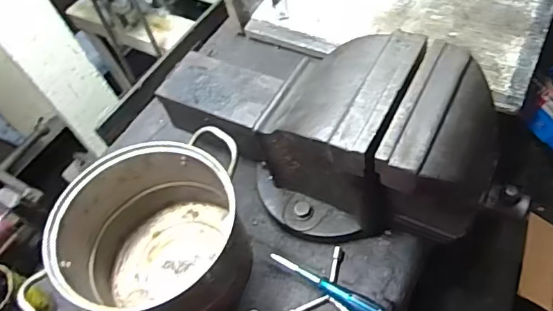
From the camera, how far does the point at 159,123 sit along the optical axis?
3.174 ft

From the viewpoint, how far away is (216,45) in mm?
1062

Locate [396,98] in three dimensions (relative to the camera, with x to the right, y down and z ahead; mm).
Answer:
(141, -67, 549)

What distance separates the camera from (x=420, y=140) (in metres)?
0.51

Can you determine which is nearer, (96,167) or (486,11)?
(96,167)

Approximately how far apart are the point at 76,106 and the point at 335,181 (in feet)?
1.98

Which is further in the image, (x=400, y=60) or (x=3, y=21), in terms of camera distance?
(x=3, y=21)

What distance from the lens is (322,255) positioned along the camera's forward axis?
751mm

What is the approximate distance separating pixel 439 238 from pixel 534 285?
0.70 meters

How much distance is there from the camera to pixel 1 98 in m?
1.20

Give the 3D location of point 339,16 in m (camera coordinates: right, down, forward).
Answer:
(0.137, -0.296, 1.011)

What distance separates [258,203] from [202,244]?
0.352 feet

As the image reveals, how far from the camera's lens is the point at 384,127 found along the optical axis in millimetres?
528

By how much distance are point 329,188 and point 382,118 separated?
0.19m

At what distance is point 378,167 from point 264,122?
0.21m

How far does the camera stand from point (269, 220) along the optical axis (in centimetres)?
80.9

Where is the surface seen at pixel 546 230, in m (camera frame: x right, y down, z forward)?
(0.713, 0.201, 1.187)

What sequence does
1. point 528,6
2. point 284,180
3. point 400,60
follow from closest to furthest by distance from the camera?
point 400,60
point 284,180
point 528,6

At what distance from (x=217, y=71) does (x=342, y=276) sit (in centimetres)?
37.9

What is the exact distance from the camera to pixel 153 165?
776mm

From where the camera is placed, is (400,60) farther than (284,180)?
No

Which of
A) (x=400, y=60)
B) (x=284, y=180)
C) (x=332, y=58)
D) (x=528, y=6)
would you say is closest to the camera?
(x=400, y=60)

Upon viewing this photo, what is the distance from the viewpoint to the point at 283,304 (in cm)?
71.9
